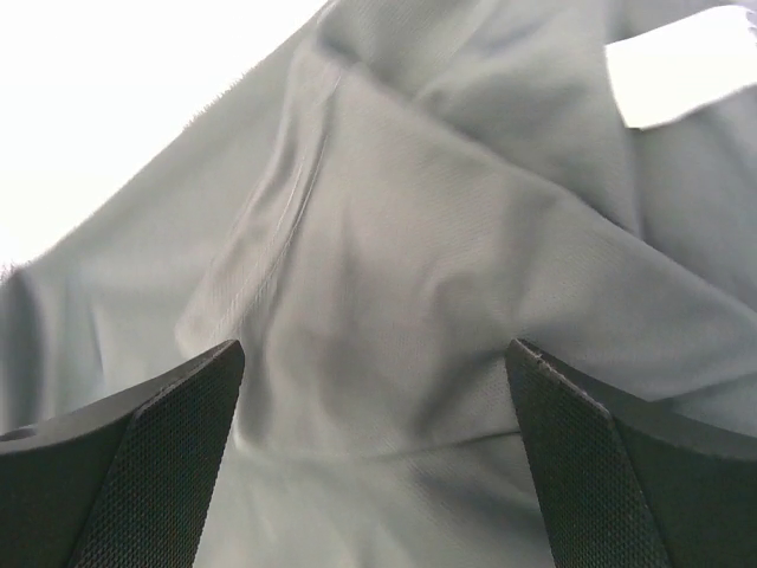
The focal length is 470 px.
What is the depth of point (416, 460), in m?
0.164
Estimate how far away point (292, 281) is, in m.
0.180
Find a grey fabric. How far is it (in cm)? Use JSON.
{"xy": [421, 189], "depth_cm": 15.6}
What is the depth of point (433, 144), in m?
0.153
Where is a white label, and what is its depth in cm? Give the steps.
Location: (674, 70)
Edge pixels: (671, 24), (701, 108)
Span in the image = √((701 - 671)² + (108 - 24)²) = 89 px
Actual span ≈ 2.5 cm
Distance from the camera = focal length × actual span / span in the image = 470 × 2.5 / 89 = 13.2 cm
